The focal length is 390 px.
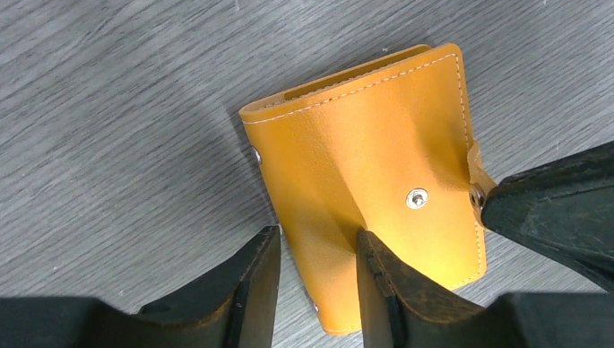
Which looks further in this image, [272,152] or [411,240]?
[411,240]

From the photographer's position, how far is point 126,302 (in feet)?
0.490

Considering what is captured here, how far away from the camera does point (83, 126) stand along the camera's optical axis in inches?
4.90

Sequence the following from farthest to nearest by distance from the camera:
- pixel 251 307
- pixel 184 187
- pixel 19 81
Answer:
pixel 184 187 > pixel 19 81 > pixel 251 307

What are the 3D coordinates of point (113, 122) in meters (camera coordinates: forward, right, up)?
(0.126, -0.062, 0.016)

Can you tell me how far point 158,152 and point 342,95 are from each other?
0.065 meters

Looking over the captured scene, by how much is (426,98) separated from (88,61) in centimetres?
10.7

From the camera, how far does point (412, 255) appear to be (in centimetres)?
15.7

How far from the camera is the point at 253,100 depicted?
0.135m

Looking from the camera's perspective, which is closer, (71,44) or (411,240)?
(71,44)

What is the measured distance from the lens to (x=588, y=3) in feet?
0.514

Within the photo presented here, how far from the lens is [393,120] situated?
133 millimetres

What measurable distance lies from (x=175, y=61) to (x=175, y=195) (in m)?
0.046

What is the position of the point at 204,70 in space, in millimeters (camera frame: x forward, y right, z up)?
(128, -33, 33)

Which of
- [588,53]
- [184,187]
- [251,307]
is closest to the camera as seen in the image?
[251,307]

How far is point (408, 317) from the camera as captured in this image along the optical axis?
6.4 centimetres

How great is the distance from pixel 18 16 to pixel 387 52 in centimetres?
11.3

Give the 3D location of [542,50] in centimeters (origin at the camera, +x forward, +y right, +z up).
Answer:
(15.9, 9.9, 5.2)

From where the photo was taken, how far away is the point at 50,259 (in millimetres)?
136

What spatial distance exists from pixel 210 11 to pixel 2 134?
7.3 cm

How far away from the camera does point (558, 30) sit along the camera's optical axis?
15.7 centimetres

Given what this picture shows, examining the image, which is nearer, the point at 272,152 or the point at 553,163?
the point at 553,163

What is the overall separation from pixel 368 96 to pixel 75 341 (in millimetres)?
110
